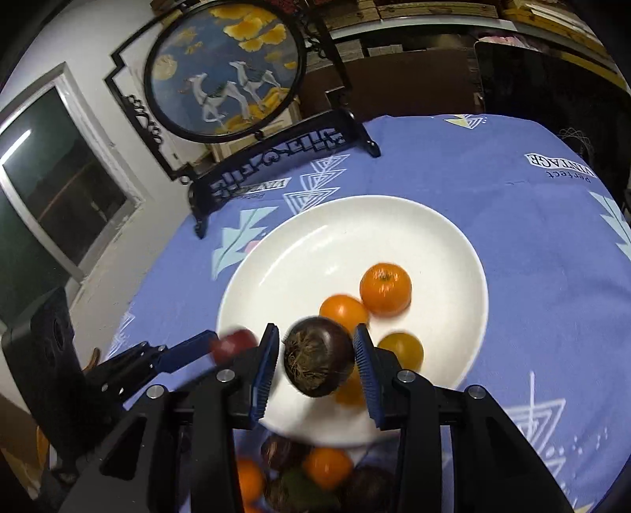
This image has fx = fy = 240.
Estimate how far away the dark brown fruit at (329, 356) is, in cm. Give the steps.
Actual span ≈ 3.3 cm
Endpoints: (283, 356), (354, 356)
Apparent span = 354 - 283 = 71 px
Distance = focal length · actual span / apparent span = 240 · 3.3 / 71 = 11.2 cm
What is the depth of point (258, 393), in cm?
7.1
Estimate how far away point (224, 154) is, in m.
1.309
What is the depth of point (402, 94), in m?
0.832
